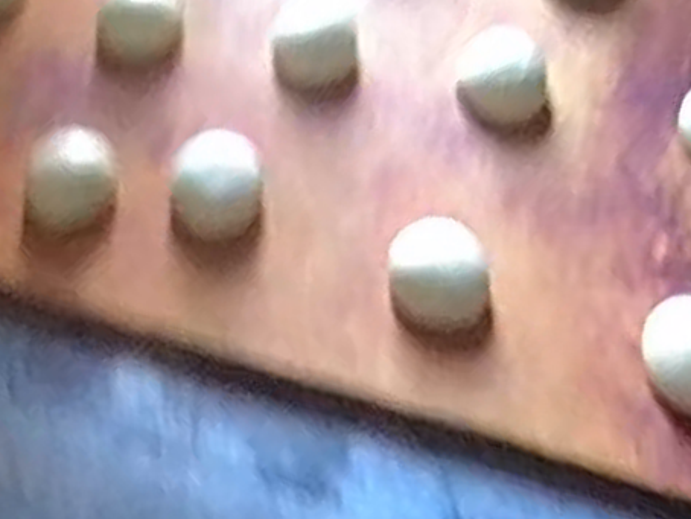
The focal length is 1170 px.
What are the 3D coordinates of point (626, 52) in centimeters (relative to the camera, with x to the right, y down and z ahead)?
(14.8, -11.0, 62.6)

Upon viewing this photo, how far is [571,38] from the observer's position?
0.62m

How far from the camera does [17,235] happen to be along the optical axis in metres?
0.55

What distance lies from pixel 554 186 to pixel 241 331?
0.556 feet

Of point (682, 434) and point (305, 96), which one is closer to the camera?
point (682, 434)

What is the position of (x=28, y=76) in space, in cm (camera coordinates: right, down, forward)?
(-16.4, -9.4, 59.2)

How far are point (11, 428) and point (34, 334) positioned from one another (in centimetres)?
4.4

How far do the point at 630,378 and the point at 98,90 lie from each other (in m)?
0.29

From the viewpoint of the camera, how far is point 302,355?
1.743 ft

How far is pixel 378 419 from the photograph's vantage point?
52.6 cm

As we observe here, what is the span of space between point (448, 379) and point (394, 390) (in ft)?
0.08

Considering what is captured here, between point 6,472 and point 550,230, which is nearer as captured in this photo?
point 6,472

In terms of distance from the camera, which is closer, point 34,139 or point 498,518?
point 498,518

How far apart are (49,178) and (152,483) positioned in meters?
0.15

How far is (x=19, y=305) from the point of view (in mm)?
538

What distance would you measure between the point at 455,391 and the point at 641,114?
184mm

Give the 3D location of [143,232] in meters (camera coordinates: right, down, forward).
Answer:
(-0.096, -0.013, 0.553)

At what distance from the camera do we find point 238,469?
0.51 meters

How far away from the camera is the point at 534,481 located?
51.8cm

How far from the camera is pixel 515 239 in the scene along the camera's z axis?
560 millimetres

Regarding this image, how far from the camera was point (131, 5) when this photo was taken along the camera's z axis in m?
0.60
